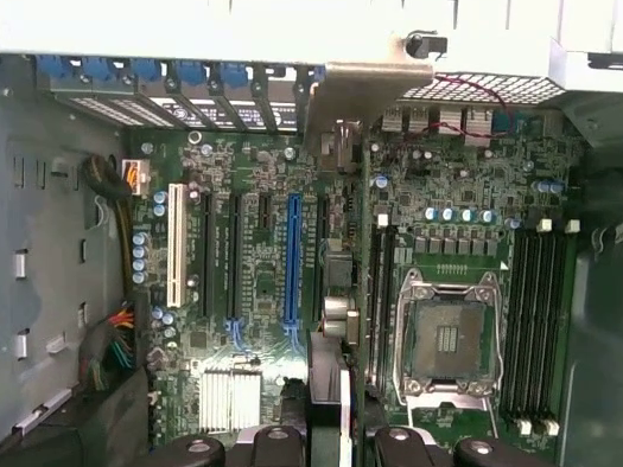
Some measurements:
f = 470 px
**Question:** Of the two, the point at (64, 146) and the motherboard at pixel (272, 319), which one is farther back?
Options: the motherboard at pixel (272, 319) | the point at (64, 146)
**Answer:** the motherboard at pixel (272, 319)

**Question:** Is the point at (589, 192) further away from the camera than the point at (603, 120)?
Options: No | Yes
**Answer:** Yes

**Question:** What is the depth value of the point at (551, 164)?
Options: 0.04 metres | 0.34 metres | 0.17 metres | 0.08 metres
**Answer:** 0.34 metres

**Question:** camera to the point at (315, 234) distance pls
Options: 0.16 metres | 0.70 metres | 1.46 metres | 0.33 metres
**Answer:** 0.33 metres

